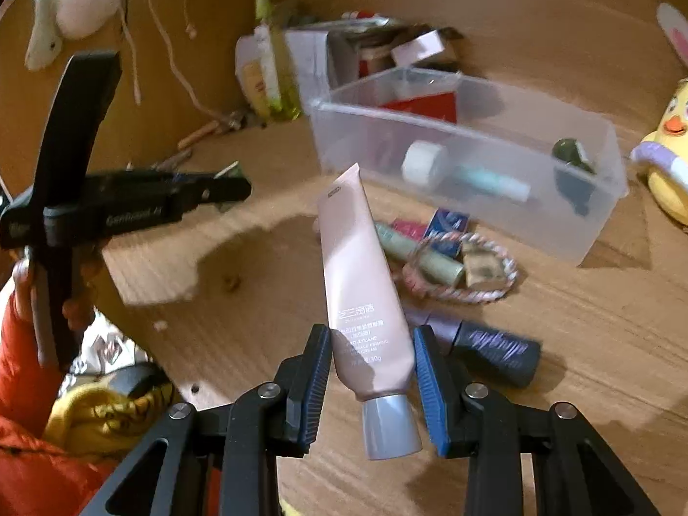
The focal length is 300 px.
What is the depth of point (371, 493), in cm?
10.8
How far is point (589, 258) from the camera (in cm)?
18.9
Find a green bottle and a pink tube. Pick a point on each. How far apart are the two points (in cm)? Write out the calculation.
Green bottle: at (273, 50), depth ~ 32.9 cm
Pink tube: at (373, 349), depth ~ 11.0 cm
Gap across the image ~ 35.4 cm
Depth gap = 32.9 - 11.0 = 21.9 cm
Straight-line distance = sqrt(gap across the image**2 + depth gap**2) = sqrt(35.4**2 + 21.9**2) = 41.6 cm
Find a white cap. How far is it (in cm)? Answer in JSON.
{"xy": [392, 434], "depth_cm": 9.3}
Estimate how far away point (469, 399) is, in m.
0.07
